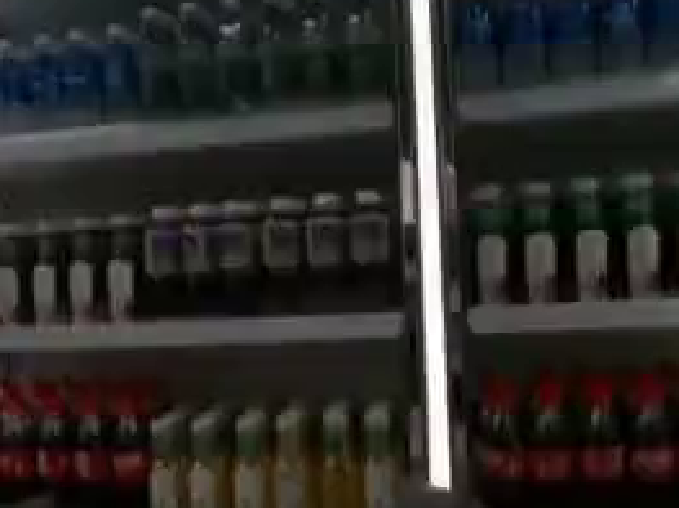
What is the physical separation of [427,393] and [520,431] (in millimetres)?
215

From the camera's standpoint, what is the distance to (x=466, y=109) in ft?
4.416

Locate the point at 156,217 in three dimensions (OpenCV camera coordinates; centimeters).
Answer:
(-32.5, -6.3, 148.8)

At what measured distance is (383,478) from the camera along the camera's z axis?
4.436ft

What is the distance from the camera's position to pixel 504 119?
53.41 inches

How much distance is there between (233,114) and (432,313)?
0.535 metres

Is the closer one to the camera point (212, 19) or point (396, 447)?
point (396, 447)

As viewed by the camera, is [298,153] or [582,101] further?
[298,153]

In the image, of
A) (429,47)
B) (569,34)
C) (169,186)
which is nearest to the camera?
(429,47)

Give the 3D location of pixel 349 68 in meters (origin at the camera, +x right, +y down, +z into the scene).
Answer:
(0.010, -0.308, 1.485)

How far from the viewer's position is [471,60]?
4.645 feet

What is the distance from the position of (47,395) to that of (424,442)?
732mm

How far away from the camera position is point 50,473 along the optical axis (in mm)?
1411

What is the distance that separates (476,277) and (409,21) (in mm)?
392

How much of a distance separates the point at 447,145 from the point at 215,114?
0.459m

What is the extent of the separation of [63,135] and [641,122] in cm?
96.7

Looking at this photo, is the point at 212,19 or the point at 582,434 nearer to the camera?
the point at 582,434

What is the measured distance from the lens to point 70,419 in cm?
144.0

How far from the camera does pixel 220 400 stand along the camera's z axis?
171.8cm

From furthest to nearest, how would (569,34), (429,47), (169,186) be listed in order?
(169,186) > (569,34) > (429,47)

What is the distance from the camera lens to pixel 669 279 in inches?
54.86

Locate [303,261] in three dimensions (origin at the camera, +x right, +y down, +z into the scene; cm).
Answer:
(-6.5, 1.5, 144.0)

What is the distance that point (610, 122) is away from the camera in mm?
1444
